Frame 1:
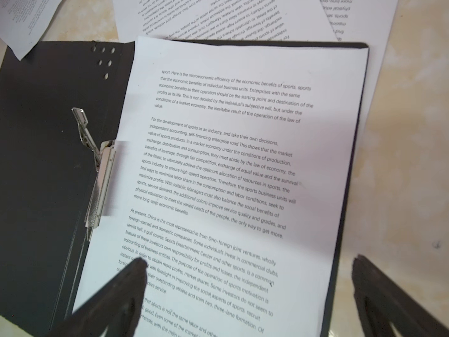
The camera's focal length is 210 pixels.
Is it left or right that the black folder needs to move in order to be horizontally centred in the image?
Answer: right
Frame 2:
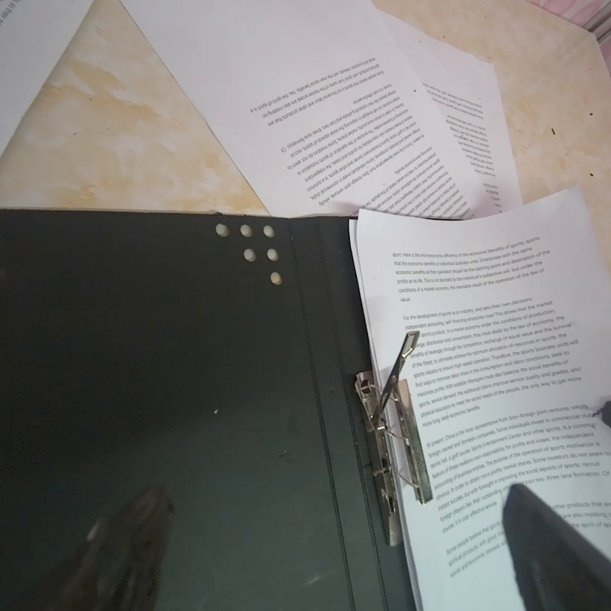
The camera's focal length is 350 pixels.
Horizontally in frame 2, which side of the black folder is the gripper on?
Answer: right
